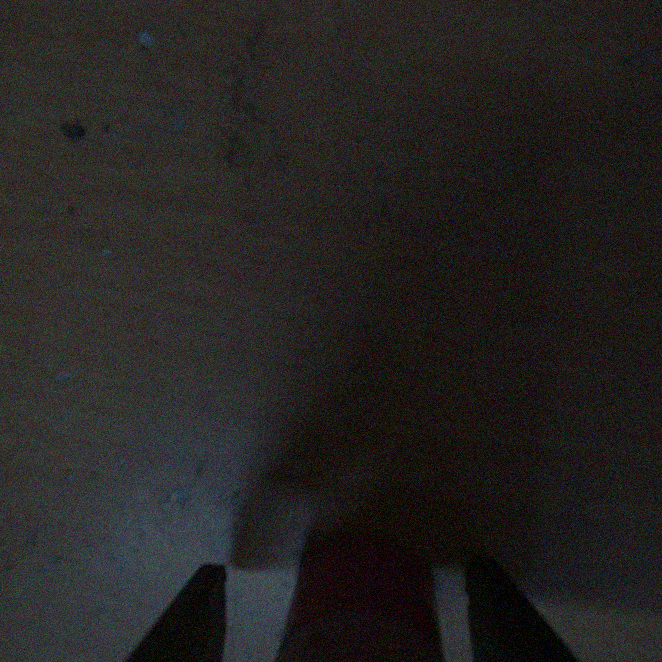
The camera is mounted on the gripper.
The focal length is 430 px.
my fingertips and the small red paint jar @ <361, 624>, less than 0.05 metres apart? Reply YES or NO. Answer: YES.
